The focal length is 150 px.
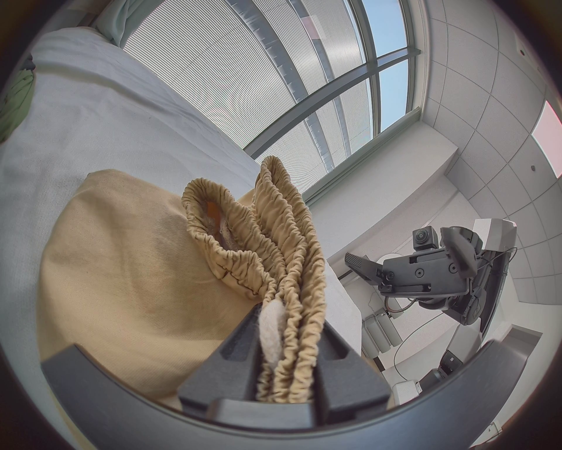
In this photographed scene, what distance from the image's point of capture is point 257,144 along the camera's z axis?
125.2 centimetres

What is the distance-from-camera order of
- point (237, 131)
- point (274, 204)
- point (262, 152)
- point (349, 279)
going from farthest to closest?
point (349, 279) → point (262, 152) → point (237, 131) → point (274, 204)

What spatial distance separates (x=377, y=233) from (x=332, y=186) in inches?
44.19

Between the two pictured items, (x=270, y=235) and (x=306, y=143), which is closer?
(x=270, y=235)

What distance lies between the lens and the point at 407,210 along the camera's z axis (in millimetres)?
2074

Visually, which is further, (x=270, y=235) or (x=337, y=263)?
(x=337, y=263)

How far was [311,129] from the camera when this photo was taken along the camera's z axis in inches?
53.07

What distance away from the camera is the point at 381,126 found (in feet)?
5.772

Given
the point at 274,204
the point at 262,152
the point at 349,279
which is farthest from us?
the point at 349,279

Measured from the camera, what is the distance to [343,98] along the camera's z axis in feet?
3.881

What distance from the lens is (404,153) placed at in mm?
1635

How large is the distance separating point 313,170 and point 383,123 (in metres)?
1.389

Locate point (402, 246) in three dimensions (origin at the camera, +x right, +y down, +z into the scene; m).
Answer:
(1.992, 0.350, 2.062)

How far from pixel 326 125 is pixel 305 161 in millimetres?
462

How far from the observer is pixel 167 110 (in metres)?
0.340

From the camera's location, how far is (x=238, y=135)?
1.163 metres

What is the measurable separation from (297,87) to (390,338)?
3.069 m

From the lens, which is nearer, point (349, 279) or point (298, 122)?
point (298, 122)

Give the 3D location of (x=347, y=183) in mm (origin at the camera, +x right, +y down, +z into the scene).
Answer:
(898, -560, 1921)

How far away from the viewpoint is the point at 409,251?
1.989m

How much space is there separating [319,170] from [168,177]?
189.7 cm

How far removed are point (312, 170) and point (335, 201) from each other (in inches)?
20.37

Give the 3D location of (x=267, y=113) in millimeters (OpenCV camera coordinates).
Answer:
(-109, -954, 1118)
